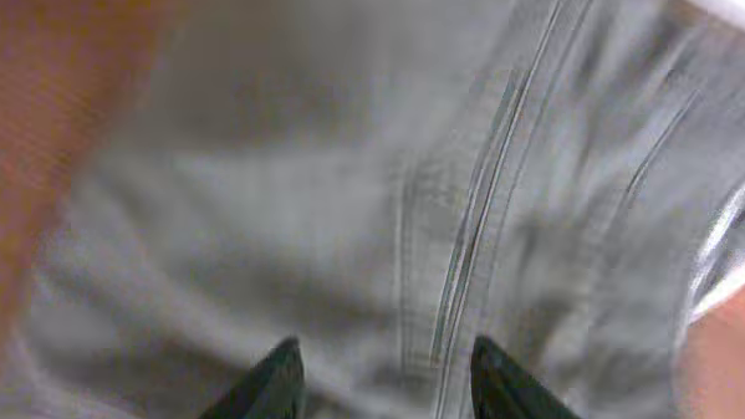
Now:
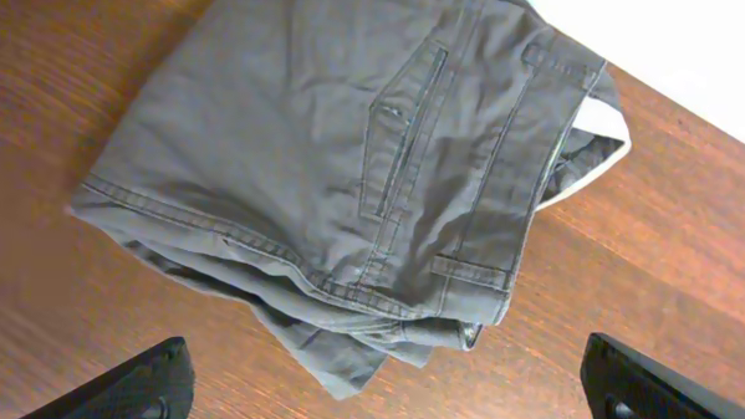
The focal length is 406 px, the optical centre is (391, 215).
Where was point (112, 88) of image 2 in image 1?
[70, 122]
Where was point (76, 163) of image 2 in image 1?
[28, 231]
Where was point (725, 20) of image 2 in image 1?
out of view
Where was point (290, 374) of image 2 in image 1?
out of view
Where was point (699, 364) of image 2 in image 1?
out of view
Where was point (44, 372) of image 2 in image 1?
out of view
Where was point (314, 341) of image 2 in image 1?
out of view
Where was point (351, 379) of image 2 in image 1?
out of view
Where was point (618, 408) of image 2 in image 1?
on the gripper
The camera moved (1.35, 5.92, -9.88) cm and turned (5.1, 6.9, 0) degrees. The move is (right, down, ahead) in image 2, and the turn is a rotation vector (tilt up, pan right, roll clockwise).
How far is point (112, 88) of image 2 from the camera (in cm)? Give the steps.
In image 1: (70, 122)
Lens distortion: small
Corrected for the turn = (70, 122) rotated by (-5.1, -6.9, 0) degrees = (-11, 151)
Shift in x = -11 - 112 = -123 px
Pixels from centre = -11 - 391 = -402 px
Depth = (focal length * move right - pixels from centre * move ahead) / shift = (406 * 1.35 - (-402) * (-9.88)) / (-123) = (548.1 - 3971.76) / (-123) = -3423.66 / (-123) = 27.8 cm
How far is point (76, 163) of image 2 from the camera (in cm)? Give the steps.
In image 1: (28, 231)
Lens distortion: small
Corrected for the turn = (28, 231) rotated by (-5.1, -6.9, 0) degrees = (-75, 272)
Shift in x = -75 - 76 = -151 px
Pixels from centre = -75 - 391 = -466 px
Depth = (focal length * move right - pixels from centre * move ahead) / shift = (406 * 1.35 - (-466) * (-9.88)) / (-151) = (548.1 - 4604.08) / (-151) = -4055.98 / (-151) = 26.9 cm
